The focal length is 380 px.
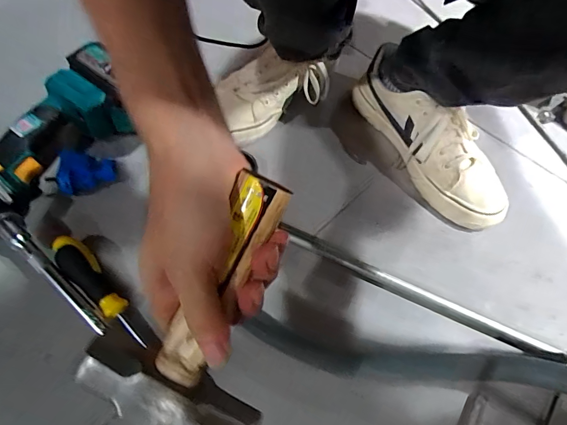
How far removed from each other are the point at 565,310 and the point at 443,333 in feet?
0.51

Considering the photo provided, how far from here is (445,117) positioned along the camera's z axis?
46.3cm

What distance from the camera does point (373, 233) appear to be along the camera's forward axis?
465mm

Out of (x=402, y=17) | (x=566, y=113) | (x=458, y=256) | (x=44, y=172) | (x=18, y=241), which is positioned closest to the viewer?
(x=18, y=241)

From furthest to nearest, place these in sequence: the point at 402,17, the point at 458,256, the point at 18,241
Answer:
the point at 402,17, the point at 458,256, the point at 18,241

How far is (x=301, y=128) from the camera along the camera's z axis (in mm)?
535

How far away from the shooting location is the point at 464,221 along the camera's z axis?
475 millimetres

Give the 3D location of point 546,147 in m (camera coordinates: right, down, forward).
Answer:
(0.378, -0.094, 0.580)

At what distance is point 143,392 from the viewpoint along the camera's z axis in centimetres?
20.5

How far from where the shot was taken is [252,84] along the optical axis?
0.48 metres

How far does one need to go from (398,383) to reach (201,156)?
11.82 inches

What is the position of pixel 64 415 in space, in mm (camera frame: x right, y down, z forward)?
(-201, 187, 328)

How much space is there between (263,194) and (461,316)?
0.32 meters

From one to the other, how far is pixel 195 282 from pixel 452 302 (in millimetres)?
339

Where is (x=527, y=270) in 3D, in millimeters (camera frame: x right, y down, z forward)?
(285, 68, 469)

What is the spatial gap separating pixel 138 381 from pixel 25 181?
1.016ft

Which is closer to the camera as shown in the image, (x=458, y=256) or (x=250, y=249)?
(x=250, y=249)

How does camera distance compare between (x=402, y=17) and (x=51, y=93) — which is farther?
(x=402, y=17)

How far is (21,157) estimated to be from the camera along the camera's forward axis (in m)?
0.39

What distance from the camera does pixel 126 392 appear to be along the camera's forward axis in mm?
206

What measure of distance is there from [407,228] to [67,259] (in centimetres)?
39.3

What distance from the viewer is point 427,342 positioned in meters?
0.40
